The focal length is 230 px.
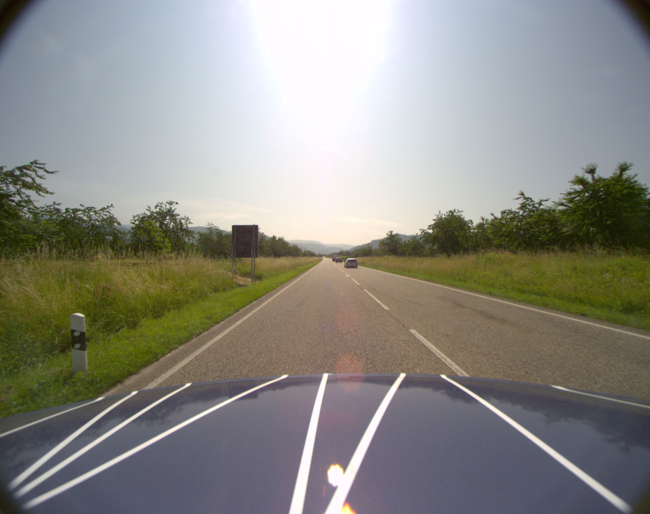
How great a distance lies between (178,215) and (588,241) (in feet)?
128

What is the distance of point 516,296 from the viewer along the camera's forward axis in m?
8.72

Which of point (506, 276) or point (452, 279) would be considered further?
point (452, 279)

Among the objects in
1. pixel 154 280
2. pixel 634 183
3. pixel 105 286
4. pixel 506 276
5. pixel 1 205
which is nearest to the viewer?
pixel 105 286

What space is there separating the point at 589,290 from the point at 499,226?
57.6 feet

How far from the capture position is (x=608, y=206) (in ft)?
54.5

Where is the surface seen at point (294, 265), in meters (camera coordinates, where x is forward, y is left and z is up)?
(32.94, 4.61, -0.79)

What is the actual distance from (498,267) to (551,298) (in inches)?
210

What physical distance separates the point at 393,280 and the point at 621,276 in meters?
9.06

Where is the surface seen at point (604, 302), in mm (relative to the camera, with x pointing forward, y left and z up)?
(6788, -8278, -1275)

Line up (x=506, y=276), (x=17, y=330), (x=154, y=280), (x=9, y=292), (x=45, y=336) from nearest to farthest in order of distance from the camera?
(x=17, y=330) → (x=45, y=336) → (x=9, y=292) → (x=154, y=280) → (x=506, y=276)

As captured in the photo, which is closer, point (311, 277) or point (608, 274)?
point (608, 274)

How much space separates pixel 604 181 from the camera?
16.1 metres

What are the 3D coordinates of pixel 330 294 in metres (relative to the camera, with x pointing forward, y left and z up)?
(10.33, -0.19, -1.55)

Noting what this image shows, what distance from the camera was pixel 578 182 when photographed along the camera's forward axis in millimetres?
15978

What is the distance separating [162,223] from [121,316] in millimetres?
23746

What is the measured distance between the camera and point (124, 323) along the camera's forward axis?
5.31m

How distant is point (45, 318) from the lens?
4.48 metres

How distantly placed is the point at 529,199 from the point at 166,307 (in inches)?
1194

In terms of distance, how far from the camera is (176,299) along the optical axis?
7.49 m

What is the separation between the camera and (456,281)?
46.4ft

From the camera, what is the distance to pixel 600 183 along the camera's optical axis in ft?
49.6

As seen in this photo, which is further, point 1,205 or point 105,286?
point 1,205
